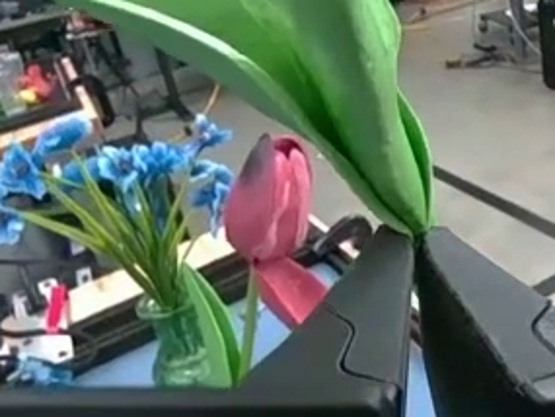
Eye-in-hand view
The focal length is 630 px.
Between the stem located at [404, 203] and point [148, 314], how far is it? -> It comes to 42.6 cm.
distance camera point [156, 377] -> 54.2 cm or so.
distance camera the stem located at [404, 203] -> That's 10.5 cm.
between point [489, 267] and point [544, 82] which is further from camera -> Point [544, 82] is the more distant one.
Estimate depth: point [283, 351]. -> Approximately 6.7 cm.
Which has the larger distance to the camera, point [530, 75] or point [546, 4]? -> That would be point [530, 75].
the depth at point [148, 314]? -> It's about 50.7 cm away.
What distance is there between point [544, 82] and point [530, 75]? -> I'd say 23.8 cm.
